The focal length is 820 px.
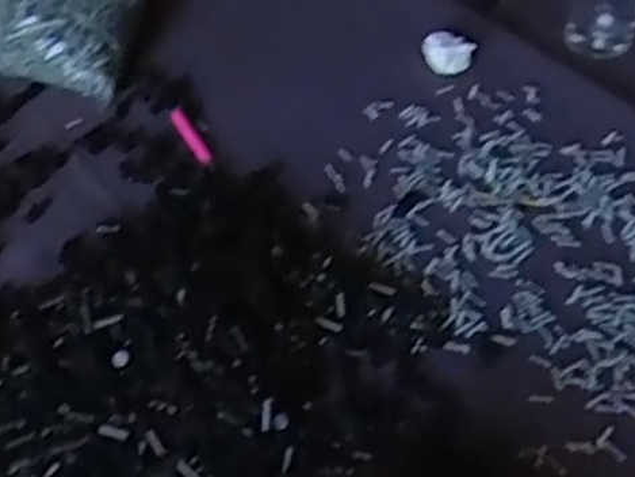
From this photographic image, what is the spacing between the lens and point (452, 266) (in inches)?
22.01

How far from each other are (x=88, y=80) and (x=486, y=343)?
0.392 m

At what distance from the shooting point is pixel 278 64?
73.3cm

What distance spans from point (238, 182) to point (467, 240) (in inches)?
6.97

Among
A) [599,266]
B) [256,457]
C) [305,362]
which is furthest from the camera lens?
[599,266]

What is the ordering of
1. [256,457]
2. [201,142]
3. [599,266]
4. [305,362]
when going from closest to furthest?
[256,457], [305,362], [599,266], [201,142]

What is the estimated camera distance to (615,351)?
0.512 m

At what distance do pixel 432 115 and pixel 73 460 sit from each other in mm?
379

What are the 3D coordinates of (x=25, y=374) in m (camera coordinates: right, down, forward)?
(-0.178, 0.083, 0.492)

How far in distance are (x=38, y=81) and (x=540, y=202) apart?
0.425 m

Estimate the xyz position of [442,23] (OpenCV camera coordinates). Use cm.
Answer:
(11.0, -19.0, 72.9)

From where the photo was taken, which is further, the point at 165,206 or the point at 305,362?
the point at 165,206

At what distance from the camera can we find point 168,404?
1.547ft

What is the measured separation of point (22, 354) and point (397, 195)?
28.3 centimetres

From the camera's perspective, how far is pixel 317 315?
52.2cm

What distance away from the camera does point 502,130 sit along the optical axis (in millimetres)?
647

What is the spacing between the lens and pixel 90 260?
54.7cm

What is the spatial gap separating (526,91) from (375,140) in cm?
13.3

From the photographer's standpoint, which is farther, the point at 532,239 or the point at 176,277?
the point at 532,239

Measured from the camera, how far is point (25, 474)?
45.5cm

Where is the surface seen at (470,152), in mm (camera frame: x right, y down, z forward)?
(118, -66, 636)

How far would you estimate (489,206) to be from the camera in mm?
595
